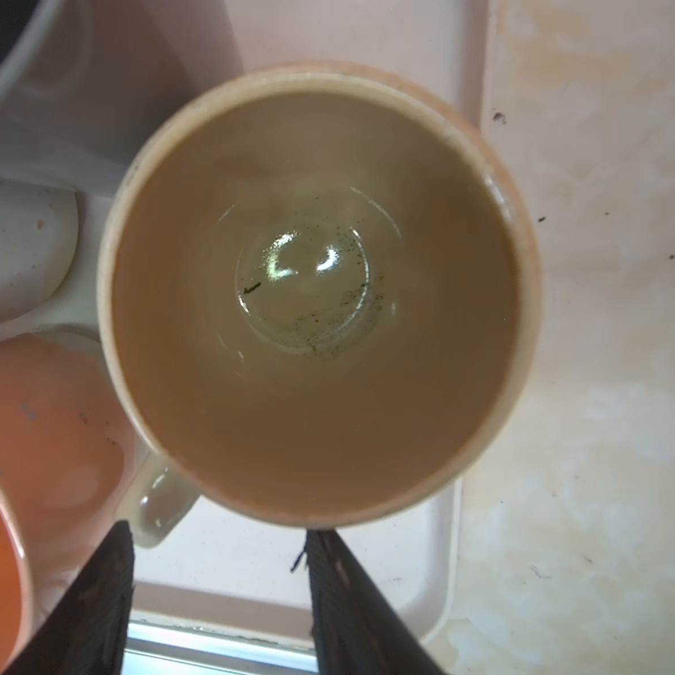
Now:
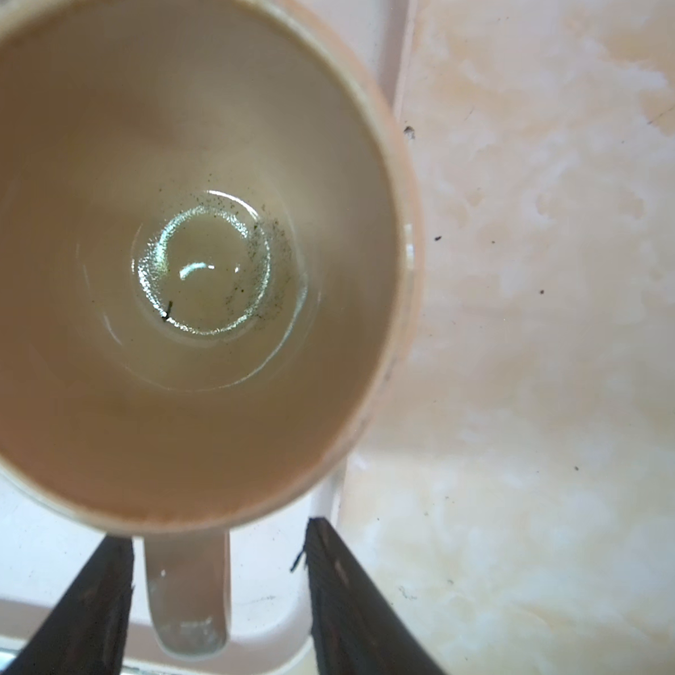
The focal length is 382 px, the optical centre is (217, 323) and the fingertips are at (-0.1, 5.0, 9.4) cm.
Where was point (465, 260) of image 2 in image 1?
[576, 236]
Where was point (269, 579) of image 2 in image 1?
[393, 562]
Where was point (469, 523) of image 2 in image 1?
[605, 501]
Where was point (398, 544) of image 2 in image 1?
[526, 526]
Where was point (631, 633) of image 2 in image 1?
out of view
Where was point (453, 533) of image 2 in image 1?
[588, 513]
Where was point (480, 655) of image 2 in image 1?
[631, 635]
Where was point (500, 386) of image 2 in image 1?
[631, 359]
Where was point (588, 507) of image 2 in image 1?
out of view
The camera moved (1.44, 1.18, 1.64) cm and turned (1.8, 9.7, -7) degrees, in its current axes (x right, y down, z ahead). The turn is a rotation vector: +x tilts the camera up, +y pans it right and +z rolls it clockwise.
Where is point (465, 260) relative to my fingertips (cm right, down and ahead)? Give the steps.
Same point in image 1: (576, 236)
Lens distortion: small
Without the rotation = (576, 236) rotated by (-1.8, -9.7, 7) degrees = (475, 294)
Parallax in y = 294 - 260 = 34 px
Pixels from centre = 294 - 323 = -29 px
Depth = (focal length * move down - pixels from centre * move ahead) / parallax = (382 * 1.18 - (-29) * 1.64) / 34 = (450.76 - (-47.56)) / 34 = 498.32 / 34 = 14.7 cm
Right of the camera = (x - centre x) * depth / focal length = (465 - 217) * 14.7 / 382 = 9.5 cm
Down from the camera = (y - centre y) * depth / focal length = (260 - 323) * 14.7 / 382 = -2.4 cm
From the fingertips = (right, down, depth) - fingertips = (9.5, -2.4, 14.7) - (-0.1, 5.0, 9.4) = (9.6, -7.4, 5.3) cm
Between the fingers? no
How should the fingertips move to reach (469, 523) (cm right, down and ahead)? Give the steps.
Same point in image 1: (605, 501)
Lens distortion: small
Without the rotation = (605, 501) rotated by (-1.8, -9.7, 7) degrees = (476, 528)
Parallax in x = 476 - 469 = 7 px, too small to triangulate
Depth by eye: about 15.3 cm
Right of the camera: about 10.1 cm
Down from the camera: about 7.5 cm
From the fingertips = (right, down, depth) - fingertips = (10.1, 7.5, 15.3) - (-0.1, 5.0, 9.4) = (10.2, 2.5, 5.9) cm
Between the fingers? no
